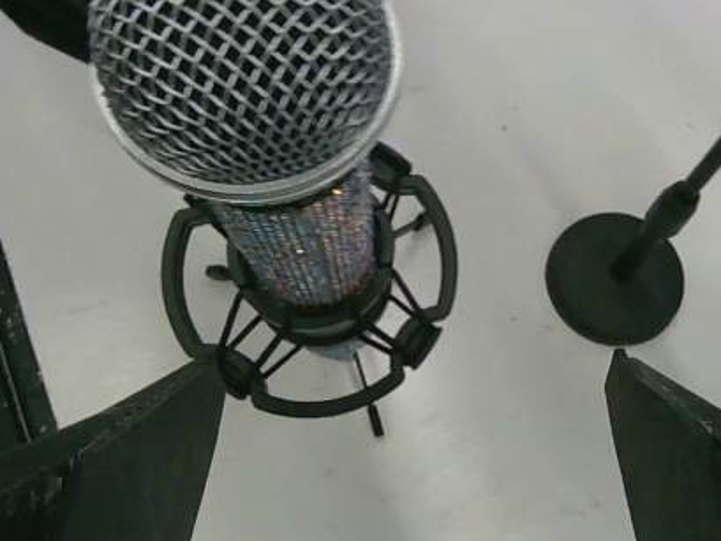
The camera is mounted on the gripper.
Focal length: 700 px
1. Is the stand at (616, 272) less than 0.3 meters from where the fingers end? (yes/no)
no
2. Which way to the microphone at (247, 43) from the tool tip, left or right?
left
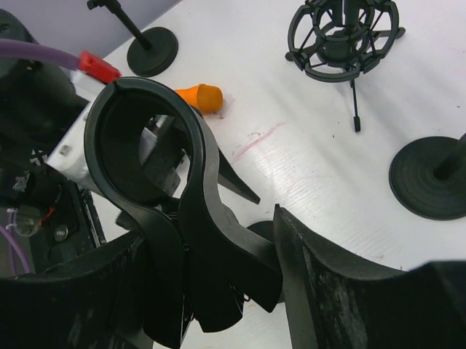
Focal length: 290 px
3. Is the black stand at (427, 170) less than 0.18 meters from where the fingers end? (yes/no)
no
